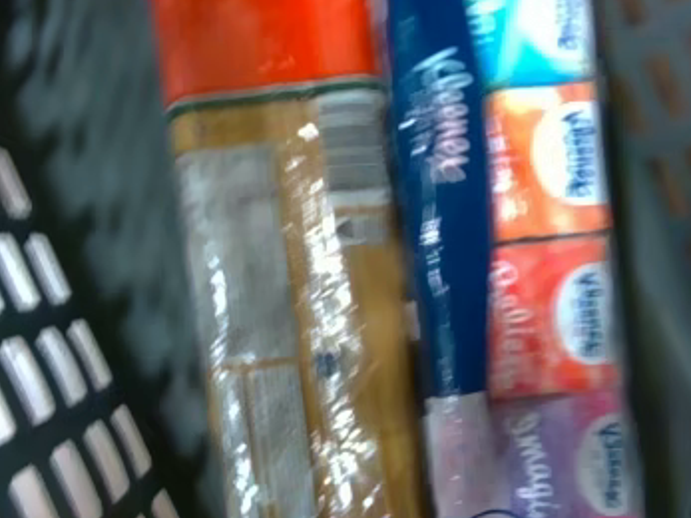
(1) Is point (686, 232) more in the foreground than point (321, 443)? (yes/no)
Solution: no
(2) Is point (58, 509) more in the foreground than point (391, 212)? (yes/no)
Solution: yes
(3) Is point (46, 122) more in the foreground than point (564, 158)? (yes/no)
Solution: no
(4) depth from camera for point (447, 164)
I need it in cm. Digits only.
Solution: 21.1
